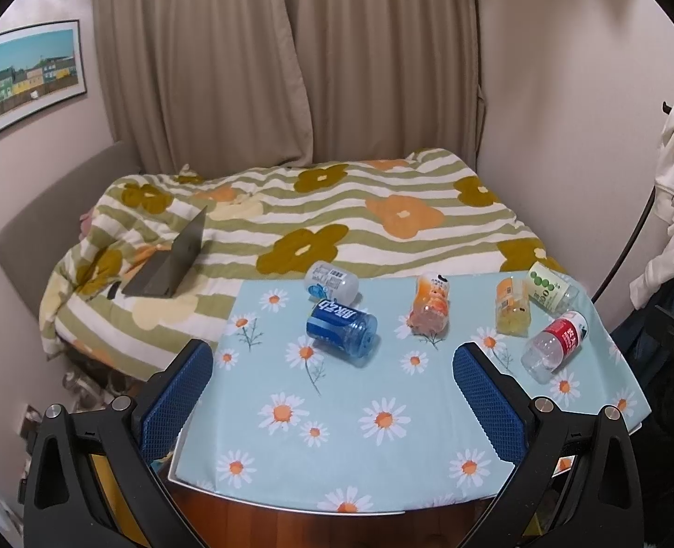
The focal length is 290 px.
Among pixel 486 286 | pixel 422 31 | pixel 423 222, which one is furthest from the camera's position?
pixel 422 31

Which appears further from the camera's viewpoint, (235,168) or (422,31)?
(235,168)

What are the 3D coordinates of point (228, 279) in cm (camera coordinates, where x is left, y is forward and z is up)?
(33.2, 83.5, -1.9)

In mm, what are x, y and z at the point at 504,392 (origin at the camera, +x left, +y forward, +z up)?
(-53, 75, -39)

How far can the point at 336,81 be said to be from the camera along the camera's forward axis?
127.4 centimetres

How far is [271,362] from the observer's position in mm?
409

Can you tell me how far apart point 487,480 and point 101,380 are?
1379 mm

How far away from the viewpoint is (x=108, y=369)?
2.803 ft

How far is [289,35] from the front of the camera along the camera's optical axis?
100.3 cm

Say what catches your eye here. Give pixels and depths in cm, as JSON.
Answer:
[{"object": "daisy cloth", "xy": [383, 423], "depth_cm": 32.9}, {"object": "flowered striped quilt", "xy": [337, 218], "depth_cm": 98.8}, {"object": "open laptop", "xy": [174, 265], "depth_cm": 75.5}]

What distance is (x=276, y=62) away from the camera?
3.635 feet

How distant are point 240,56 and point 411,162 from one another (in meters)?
1.094

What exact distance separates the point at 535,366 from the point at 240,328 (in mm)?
488

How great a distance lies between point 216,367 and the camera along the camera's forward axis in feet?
1.313

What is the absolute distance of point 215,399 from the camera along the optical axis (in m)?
0.358

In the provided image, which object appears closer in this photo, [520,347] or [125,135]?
[520,347]

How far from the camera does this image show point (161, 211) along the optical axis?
1035mm

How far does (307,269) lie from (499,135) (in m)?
1.185
